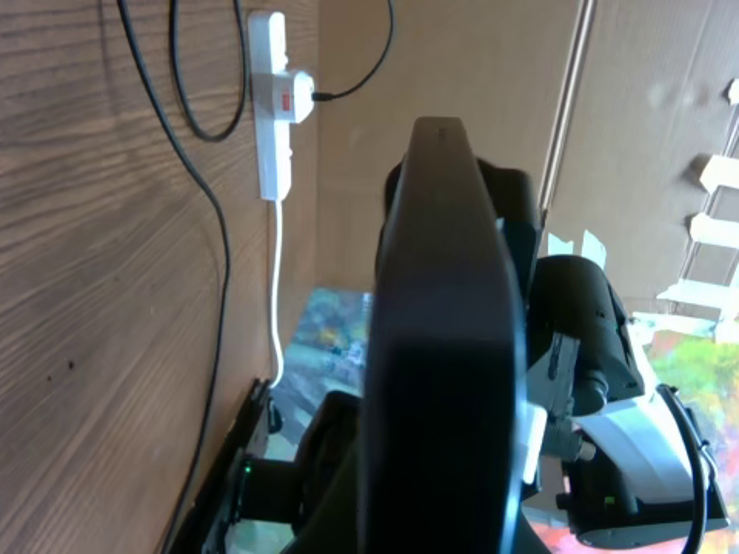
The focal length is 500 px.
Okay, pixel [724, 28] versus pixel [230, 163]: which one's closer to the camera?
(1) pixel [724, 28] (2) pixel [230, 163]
2
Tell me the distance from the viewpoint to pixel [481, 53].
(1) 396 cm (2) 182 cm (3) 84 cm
3
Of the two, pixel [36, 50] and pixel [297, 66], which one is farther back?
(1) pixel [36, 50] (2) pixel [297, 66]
2
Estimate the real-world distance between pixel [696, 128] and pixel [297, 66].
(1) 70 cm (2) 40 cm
1
